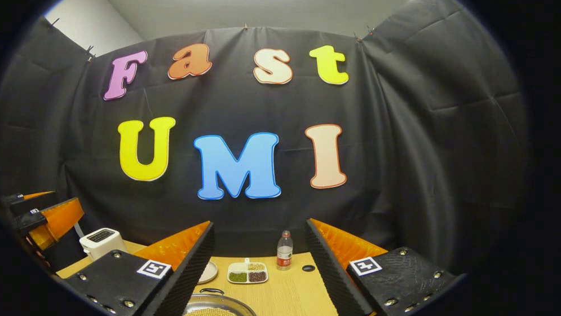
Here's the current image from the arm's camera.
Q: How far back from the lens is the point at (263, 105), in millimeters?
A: roughly 737 mm
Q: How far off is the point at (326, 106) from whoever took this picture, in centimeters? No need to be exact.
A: roughly 78 cm
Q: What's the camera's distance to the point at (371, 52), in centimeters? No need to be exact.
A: roughly 76 cm
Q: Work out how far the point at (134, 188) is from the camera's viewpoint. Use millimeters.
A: roughly 603 mm
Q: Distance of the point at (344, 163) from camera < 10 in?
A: no
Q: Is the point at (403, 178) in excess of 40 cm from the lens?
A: yes
